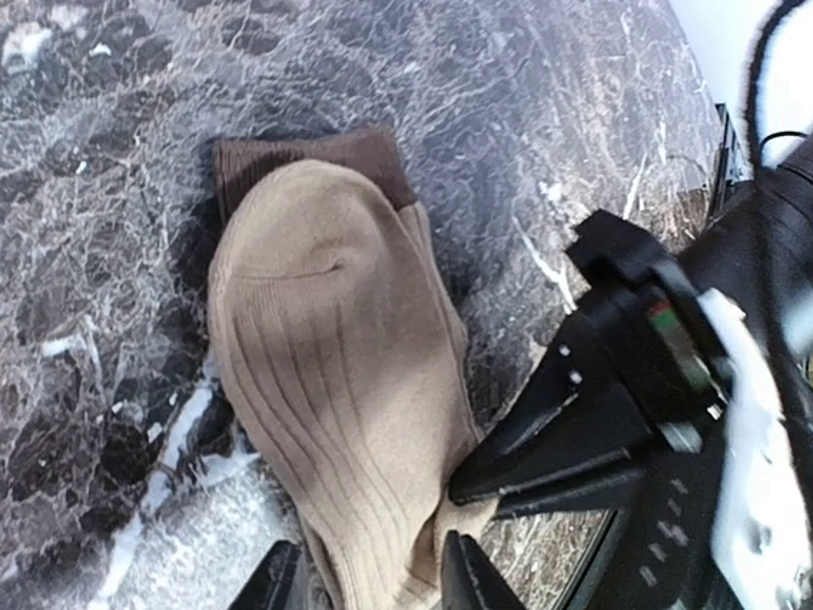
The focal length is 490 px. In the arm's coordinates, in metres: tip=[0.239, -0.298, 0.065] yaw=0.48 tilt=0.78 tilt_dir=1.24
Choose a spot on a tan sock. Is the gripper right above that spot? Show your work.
Tan sock: pixel (332, 331)
Spot straight below the gripper: (264, 491)
Gap right in the image ≈ 0.019 m
Gap up in the image ≈ 0.048 m
Image right, in the arm's axes = (cos(yaw), sin(yaw)) = (cos(0.48), sin(0.48)) = (0.887, 0.462)
Image up, in the arm's axes = (-sin(yaw), cos(yaw)) = (-0.462, 0.887)
Move = gap right × image right + gap up × image up = 0.019 × (0.887, 0.462) + 0.048 × (-0.462, 0.887) = (-0.005, 0.051) m
New position = tip + move = (0.239, -0.298) + (-0.005, 0.051) = (0.234, -0.247) m
Length of the move = √((-0.005)² + 0.051²) = 0.051 m
Lined up (within 0.02 m)? 0.051 ≥ 0.02, so no
